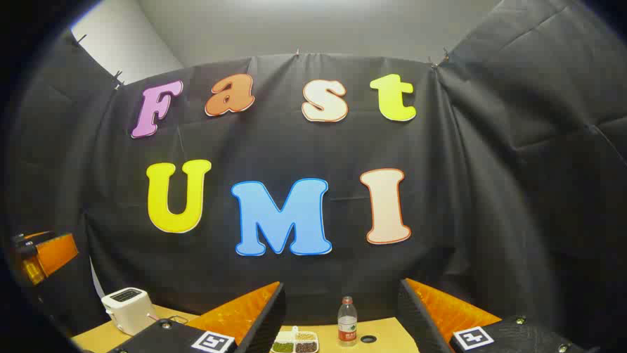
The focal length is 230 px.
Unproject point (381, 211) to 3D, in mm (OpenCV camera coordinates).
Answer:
(246, 143, 781)

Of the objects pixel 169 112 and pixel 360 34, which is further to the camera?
pixel 360 34

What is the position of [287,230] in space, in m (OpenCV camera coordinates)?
(-0.095, 0.216, 0.767)

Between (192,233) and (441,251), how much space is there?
0.970m

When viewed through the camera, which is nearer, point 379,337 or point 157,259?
point 379,337

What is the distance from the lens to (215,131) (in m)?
0.855

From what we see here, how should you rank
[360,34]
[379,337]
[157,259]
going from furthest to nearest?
[360,34] → [157,259] → [379,337]

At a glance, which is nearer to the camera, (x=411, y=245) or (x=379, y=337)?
(x=379, y=337)

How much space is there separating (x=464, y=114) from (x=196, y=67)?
1.309m

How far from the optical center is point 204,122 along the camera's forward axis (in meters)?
0.861

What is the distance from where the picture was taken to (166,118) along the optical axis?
85.4 cm

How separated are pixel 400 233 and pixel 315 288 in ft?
1.275

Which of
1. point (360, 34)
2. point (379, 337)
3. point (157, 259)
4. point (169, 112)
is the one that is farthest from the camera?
point (360, 34)

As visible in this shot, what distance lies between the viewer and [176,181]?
79.8 cm

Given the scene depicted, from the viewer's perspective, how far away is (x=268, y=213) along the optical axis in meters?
0.781

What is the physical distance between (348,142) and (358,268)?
0.539 m

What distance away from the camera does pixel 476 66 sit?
2.275ft

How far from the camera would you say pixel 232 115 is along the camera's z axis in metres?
0.870

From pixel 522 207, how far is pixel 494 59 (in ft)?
2.245

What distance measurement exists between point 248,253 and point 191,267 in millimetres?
260

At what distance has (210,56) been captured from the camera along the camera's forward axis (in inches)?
79.10

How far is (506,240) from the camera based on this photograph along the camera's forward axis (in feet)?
1.637

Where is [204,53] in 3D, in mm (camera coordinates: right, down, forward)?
(-1275, -1584, 1977)
